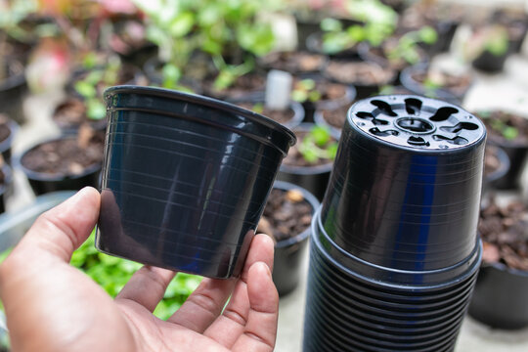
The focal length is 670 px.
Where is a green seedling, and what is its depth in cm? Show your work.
Location: (318, 145)
Edge pixels: (299, 151), (336, 142)
Size in the image = √((336 − 299)² + (151 − 142)²) = 38 px
Actual size ≈ 4.4 cm
Depth = focal length × actual size ÷ size in the image = 670 × 4.4 ÷ 38 = 77.6 cm
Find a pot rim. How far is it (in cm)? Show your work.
Location: (203, 103)
Edge pixels: (110, 87), (293, 134)
Size in the image = √((293 − 110)² + (134 − 87)²) = 189 px
Actual size ≈ 10.5 cm
Depth = focal length × actual size ÷ size in the image = 670 × 10.5 ÷ 189 = 37.2 cm
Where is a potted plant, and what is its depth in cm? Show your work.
Location: (287, 231)
Edge pixels: (285, 294), (289, 183)
Size in the image = √((289 − 285)² + (294 − 183)²) = 111 px
Actual size ≈ 10.5 cm
Depth = focal length × actual size ÷ size in the image = 670 × 10.5 ÷ 111 = 63.4 cm
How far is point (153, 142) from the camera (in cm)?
37.9
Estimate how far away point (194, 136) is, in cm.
37.5
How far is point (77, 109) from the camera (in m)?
0.898
